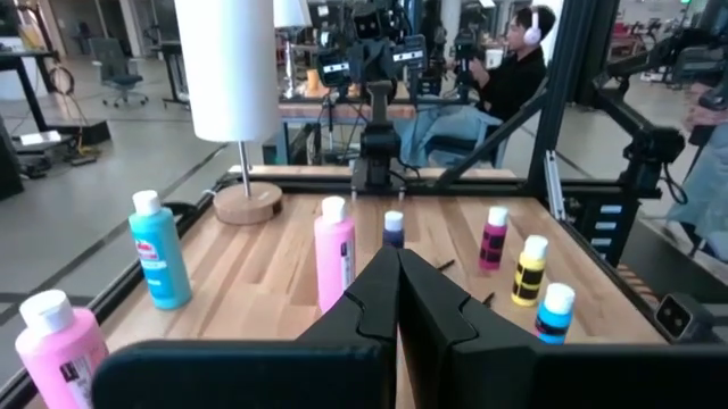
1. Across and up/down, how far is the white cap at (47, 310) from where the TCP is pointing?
Left 24.9 cm, then down 11.0 cm
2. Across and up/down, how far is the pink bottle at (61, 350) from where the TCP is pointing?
Left 24.2 cm, then down 14.2 cm
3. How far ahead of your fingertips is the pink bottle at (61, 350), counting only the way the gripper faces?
12.6 cm
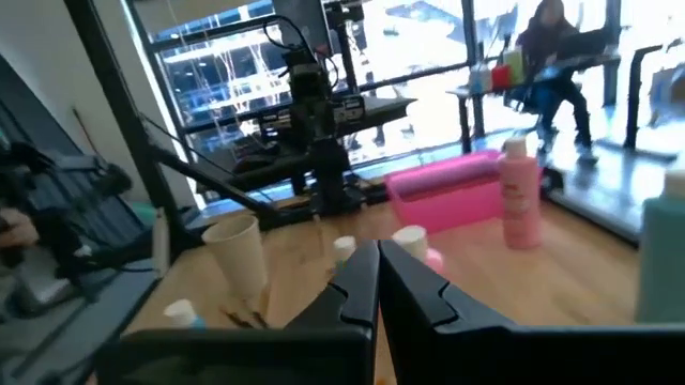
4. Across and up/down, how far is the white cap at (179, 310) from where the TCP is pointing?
Left 19.1 cm, then down 19.0 cm
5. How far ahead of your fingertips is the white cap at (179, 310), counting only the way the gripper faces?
20.3 cm
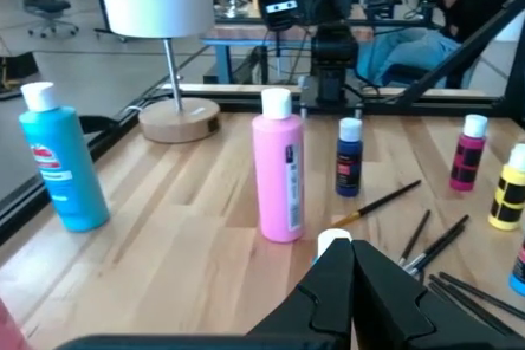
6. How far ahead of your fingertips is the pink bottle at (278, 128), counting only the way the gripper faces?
26.0 cm
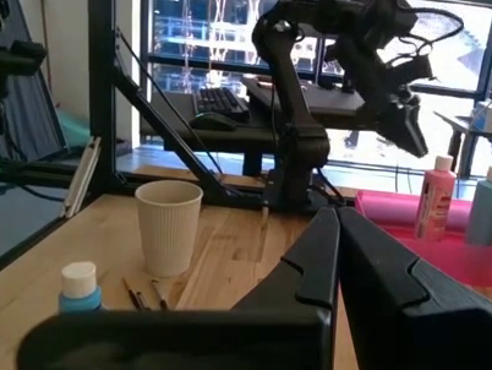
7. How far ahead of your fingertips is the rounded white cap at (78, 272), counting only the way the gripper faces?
18.6 cm
